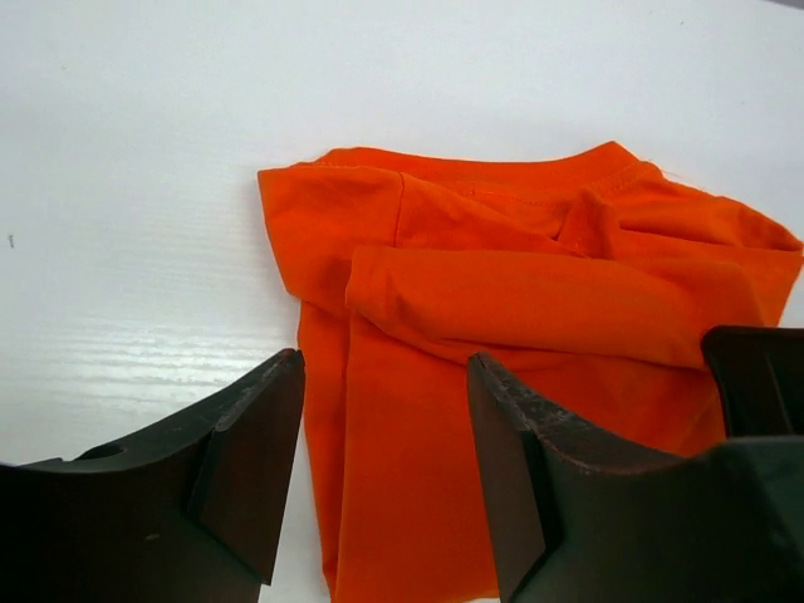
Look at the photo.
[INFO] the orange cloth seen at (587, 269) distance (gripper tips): 4.9 in.
